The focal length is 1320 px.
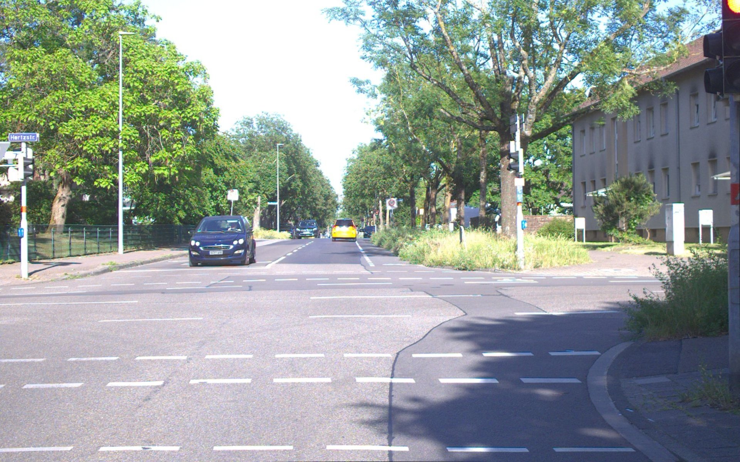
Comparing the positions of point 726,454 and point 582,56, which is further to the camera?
point 582,56

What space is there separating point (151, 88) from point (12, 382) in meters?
42.0

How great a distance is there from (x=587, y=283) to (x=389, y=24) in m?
15.6

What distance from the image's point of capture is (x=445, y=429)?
362 inches

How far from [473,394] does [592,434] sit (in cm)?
192

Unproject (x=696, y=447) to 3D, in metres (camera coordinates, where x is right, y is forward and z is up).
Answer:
(2.09, 8.41, -1.40)

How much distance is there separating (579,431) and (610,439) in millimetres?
426

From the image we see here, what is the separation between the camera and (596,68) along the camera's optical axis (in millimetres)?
34485

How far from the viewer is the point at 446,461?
797 centimetres

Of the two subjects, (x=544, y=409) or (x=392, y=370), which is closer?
(x=544, y=409)

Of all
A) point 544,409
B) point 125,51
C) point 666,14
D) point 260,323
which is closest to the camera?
point 544,409

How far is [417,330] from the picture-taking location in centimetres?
1615

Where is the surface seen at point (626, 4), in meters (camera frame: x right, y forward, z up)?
(6.61, 33.77, 5.66)

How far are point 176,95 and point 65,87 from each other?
21.3ft

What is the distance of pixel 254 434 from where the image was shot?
8.80 meters

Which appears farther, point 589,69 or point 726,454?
point 589,69

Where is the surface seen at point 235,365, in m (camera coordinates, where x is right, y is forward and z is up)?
(-1.27, 12.69, -1.33)

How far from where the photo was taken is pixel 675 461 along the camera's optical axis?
8144 millimetres

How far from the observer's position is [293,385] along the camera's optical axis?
1124cm

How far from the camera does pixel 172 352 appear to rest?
46.1 feet

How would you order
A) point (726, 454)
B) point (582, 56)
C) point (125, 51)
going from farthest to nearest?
1. point (125, 51)
2. point (582, 56)
3. point (726, 454)

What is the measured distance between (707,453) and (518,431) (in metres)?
1.39

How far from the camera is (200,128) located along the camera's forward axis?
180 ft
